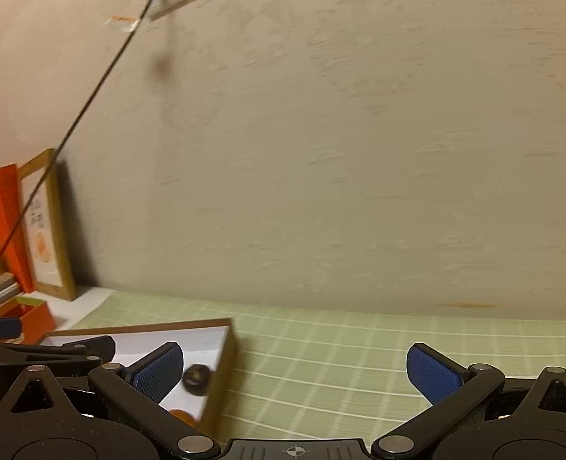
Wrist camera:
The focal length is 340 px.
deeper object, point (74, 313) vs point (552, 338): Point (74, 313)
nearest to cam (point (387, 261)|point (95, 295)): Point (387, 261)
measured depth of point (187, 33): 436 millimeters
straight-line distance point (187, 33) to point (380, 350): 504 millimeters
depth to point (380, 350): 355 millimeters
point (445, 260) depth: 391 millimeters
